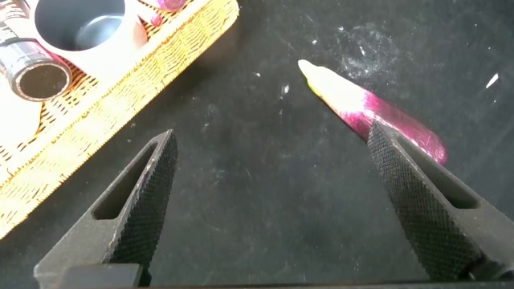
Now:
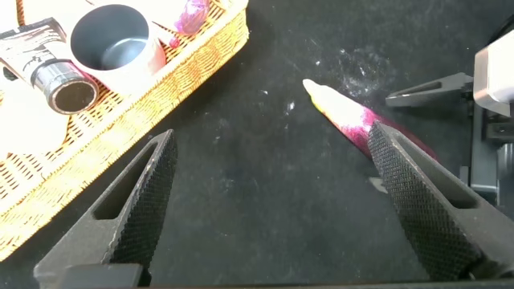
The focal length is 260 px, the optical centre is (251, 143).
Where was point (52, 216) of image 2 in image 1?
[28, 212]
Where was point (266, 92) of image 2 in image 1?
[258, 75]
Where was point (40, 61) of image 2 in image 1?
[1, 40]
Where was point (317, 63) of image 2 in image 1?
[314, 41]
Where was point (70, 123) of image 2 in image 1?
[43, 111]
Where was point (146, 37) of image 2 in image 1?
[122, 13]
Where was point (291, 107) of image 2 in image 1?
[285, 90]
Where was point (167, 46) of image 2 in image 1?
[148, 25]
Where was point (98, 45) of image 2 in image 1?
[70, 23]
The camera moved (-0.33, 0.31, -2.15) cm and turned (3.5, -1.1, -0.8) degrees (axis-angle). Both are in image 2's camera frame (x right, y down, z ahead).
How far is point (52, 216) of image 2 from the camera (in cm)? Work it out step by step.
Same point in image 1: (28, 212)
Lens distortion: small
With the camera's turn undone = (28, 212) rotated by (-3.5, 1.1, 0.8) degrees = (32, 225)
Disparity in x = 32 - 52 = -20 px
Pixels from centre = 32 - 251 = -219 px
Depth = (focal length * move right - pixels from centre * move ahead) / disparity = (260 * (-0.33) - (-219) * (-2.15)) / (-20) = (-85.8 - 470.85) / (-20) = -556.65 / (-20) = 27.8 cm
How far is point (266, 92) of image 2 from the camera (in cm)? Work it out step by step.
Same point in image 1: (258, 75)
Lens distortion: small
With the camera's turn undone = (258, 75) rotated by (-3.5, 1.1, 0.8) degrees = (264, 92)
Disparity in x = 264 - 266 = -2 px, too small to triangulate
Estimated depth ≈ 31.6 cm
